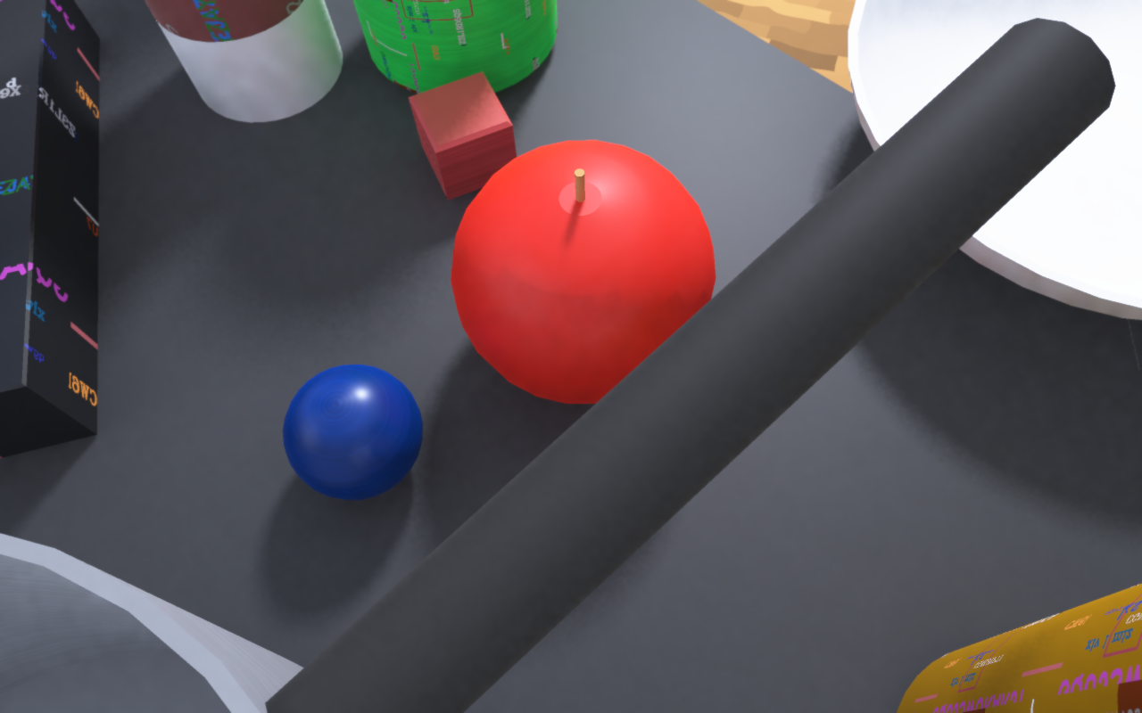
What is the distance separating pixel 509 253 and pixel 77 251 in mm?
169

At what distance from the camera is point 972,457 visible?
253mm

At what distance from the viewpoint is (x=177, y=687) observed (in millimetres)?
226

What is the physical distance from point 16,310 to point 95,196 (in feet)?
0.27

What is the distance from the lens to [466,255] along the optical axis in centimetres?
22.5

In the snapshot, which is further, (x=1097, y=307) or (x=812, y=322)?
(x=1097, y=307)

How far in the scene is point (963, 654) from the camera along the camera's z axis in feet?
0.65

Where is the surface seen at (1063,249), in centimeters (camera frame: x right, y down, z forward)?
(16.9, -3.7, 28.2)

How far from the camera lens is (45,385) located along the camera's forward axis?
0.796 feet

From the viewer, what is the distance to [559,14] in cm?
34.9

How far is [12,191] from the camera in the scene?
0.867 ft

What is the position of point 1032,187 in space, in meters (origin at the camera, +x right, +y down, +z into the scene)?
(0.165, -0.061, 0.295)

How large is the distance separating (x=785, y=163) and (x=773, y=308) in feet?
0.65

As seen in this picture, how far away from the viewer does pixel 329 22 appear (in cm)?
32.4

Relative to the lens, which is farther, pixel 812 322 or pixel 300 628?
pixel 300 628

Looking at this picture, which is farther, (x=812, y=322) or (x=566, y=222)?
(x=566, y=222)

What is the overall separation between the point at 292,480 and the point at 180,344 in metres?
0.07
